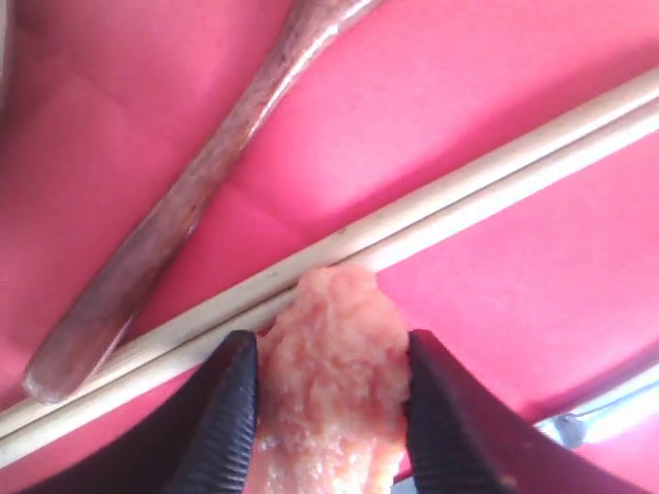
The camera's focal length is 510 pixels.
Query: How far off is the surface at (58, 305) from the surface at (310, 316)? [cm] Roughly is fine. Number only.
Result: 7
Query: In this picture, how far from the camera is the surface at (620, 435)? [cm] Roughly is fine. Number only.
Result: 14
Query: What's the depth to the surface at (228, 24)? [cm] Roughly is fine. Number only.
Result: 12
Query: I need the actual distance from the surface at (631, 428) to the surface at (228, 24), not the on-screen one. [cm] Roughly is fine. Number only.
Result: 15
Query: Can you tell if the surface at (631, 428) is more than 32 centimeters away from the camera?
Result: no
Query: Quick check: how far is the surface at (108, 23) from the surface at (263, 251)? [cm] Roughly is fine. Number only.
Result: 6
